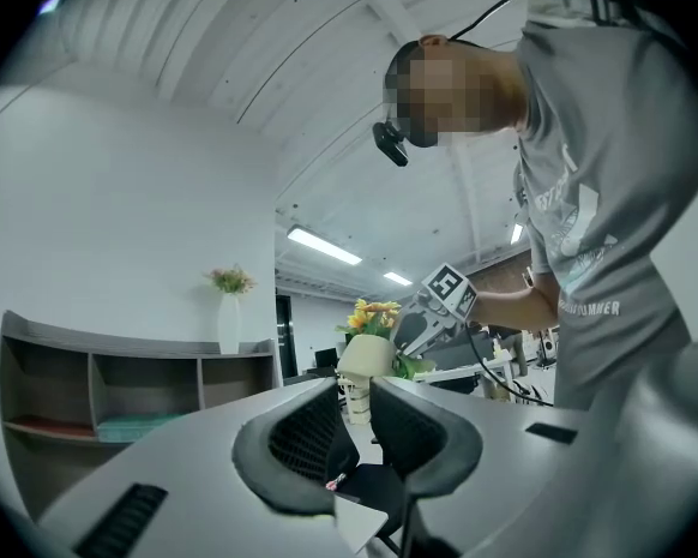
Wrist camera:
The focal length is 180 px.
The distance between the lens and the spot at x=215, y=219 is 0.599 m.
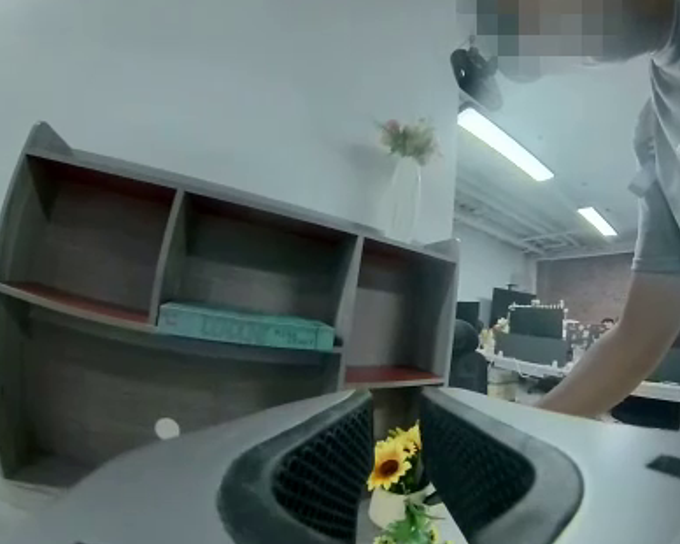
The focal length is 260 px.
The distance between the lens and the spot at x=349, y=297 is 0.501 m.
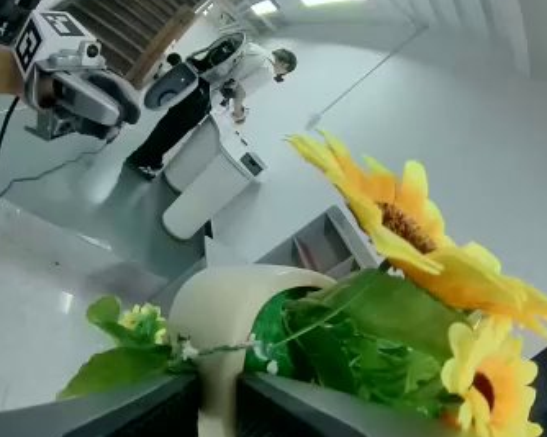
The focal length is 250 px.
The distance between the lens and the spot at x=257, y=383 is 0.085 m.
